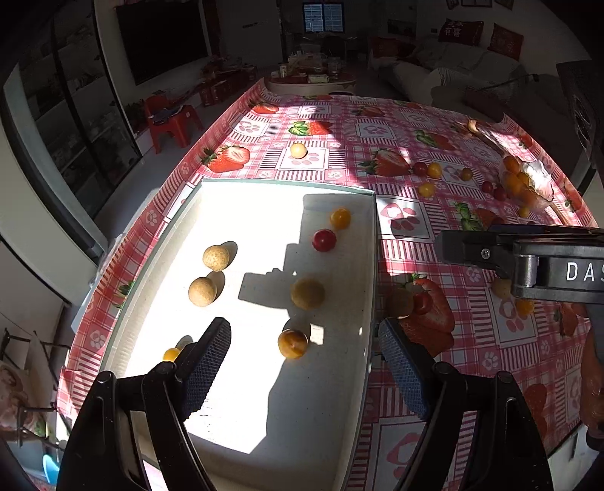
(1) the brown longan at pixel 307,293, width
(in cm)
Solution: ~2.6 centimetres
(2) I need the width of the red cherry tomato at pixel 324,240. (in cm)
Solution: ~2.3 centimetres
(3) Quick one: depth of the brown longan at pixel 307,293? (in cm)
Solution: ~17.4 centimetres
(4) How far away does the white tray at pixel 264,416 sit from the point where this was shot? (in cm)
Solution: ~14.0 centimetres
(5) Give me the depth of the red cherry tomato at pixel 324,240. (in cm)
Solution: ~21.1 centimetres
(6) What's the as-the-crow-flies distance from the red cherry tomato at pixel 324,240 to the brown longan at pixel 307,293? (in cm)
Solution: ~5.8 centimetres
